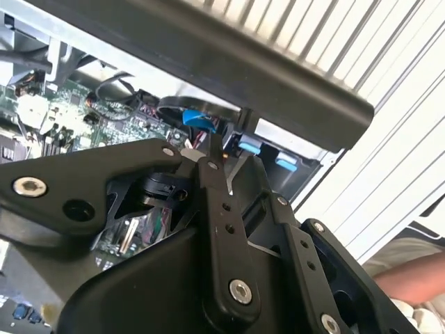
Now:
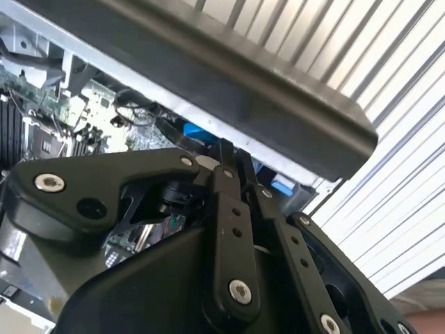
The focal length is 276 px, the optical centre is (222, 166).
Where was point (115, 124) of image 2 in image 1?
[90, 121]
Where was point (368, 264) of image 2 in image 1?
[346, 233]
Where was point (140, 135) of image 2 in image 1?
[118, 131]
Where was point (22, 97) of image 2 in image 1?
out of view
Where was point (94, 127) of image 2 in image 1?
[63, 127]
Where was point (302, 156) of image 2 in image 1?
[307, 131]
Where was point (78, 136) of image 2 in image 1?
[48, 138]
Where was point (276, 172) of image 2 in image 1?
[280, 150]
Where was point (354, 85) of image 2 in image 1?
[327, 66]
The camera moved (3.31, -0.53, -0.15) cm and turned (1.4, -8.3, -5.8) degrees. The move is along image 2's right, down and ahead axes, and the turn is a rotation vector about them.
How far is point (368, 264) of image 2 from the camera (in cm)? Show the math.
In image 1: (346, 233)
Lens distortion: small
With the camera's turn undone = (346, 233) rotated by (-1.4, 8.3, 5.8) degrees = (390, 261)
Disparity in x = 390 - 368 = 22 px
Pixels from centre = 390 - 222 = 168 px
Depth = (focal length × move right - pixels from centre × move ahead) / disparity = (276 × 3.31 - 168 × (-0.15)) / 22 = (913.56 - (-25.2)) / 22 = 938.76 / 22 = 42.7 cm
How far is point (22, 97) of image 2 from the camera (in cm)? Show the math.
In image 1: out of view, so can't triangulate
Depth by eye ≈ 38.8 cm
